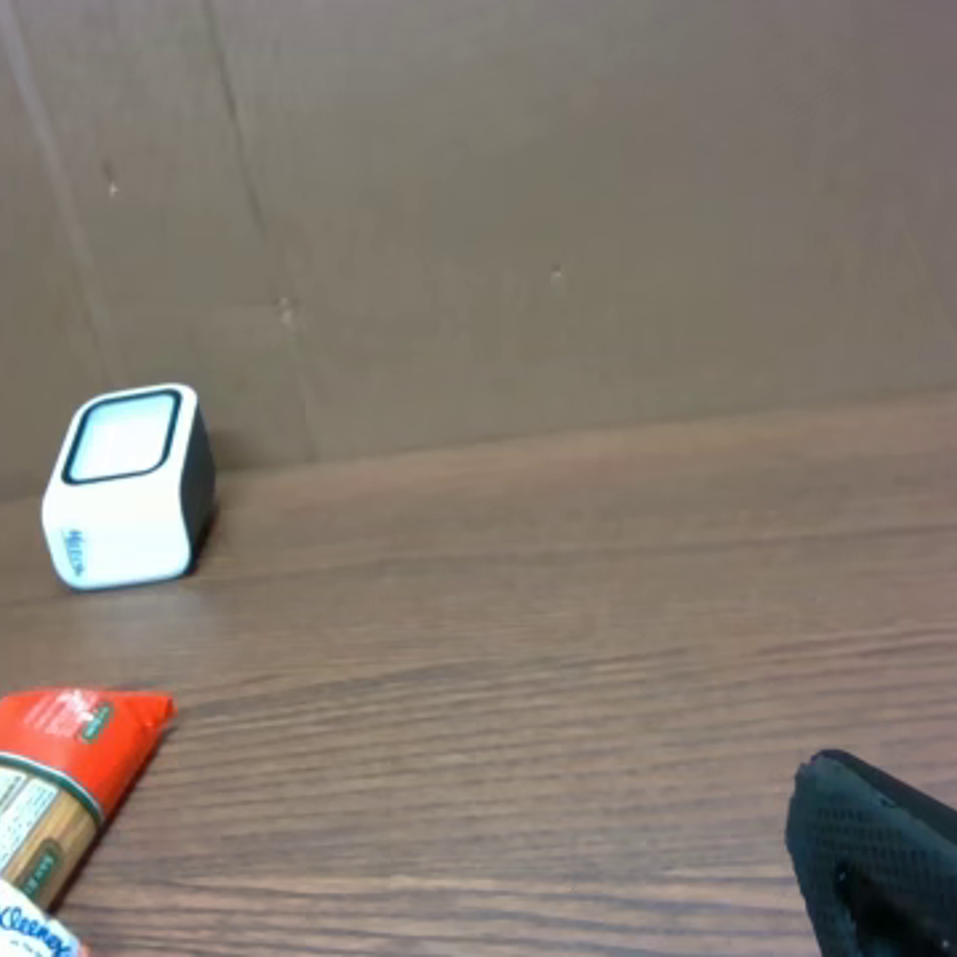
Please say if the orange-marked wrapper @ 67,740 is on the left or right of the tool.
Left.
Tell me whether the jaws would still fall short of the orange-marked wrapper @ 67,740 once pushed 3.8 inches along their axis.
Yep.
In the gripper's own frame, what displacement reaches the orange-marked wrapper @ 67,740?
5.2 inches to the left, 7.0 inches down and 8.1 inches forward.
